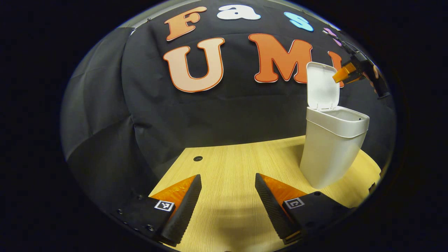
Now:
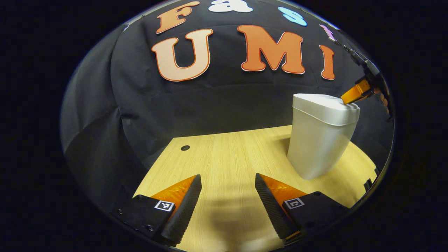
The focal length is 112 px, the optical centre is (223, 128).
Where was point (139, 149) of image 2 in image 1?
[150, 157]
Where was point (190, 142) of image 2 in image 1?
[203, 152]
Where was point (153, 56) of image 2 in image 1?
[165, 64]
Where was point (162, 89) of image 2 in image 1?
[175, 99]
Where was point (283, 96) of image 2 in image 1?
[296, 107]
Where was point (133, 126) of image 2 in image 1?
[146, 135]
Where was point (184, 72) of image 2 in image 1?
[198, 83]
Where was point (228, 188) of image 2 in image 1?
[240, 199]
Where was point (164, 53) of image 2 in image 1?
[176, 62]
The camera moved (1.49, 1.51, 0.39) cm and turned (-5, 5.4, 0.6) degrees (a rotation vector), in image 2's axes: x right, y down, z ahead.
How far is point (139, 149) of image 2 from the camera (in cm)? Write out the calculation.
Match in image 1: (150, 157)
Lens distortion: too large to triangulate
Depth ≈ 55.1 cm
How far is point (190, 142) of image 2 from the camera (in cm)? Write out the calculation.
Match in image 1: (203, 152)
Lens distortion: small
With the camera's turn undone = (203, 152) rotated by (5, -5.4, -0.6) degrees = (192, 143)
Shift in x = 192 - 190 = 2 px, too small to triangulate
Depth ≈ 58.7 cm
